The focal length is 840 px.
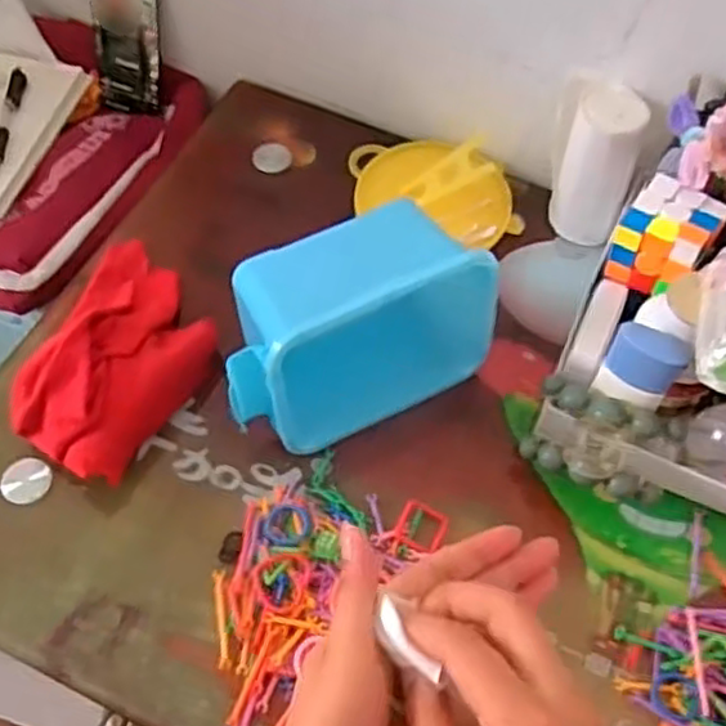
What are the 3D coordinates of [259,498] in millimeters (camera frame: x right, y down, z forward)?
(-72, 94, 581)

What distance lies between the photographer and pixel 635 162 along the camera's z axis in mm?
649

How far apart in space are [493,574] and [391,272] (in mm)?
222

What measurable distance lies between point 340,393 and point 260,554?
0.121 metres

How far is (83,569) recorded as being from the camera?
55.6 cm

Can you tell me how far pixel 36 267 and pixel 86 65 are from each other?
9.67 inches

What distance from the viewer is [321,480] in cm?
59.0

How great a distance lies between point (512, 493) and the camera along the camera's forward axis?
0.602m

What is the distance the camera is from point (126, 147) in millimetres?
786

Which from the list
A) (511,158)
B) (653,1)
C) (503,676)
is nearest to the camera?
(503,676)

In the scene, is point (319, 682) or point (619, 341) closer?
point (319, 682)

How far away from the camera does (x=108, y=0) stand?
771mm

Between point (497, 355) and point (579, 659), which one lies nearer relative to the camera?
point (579, 659)

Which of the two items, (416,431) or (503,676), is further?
(416,431)

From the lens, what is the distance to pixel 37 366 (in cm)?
56.7

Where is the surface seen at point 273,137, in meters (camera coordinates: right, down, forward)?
(-0.080, -0.203, 0.761)

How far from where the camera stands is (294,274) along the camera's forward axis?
0.558m

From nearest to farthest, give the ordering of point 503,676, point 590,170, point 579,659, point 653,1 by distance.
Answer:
point 503,676 → point 579,659 → point 653,1 → point 590,170

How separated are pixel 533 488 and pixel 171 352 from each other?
0.279 m

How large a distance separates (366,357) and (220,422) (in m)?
0.133

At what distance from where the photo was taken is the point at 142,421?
1.904 feet

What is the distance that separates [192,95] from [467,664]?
662 mm

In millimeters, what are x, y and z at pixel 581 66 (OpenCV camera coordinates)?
(163, -221, 635)
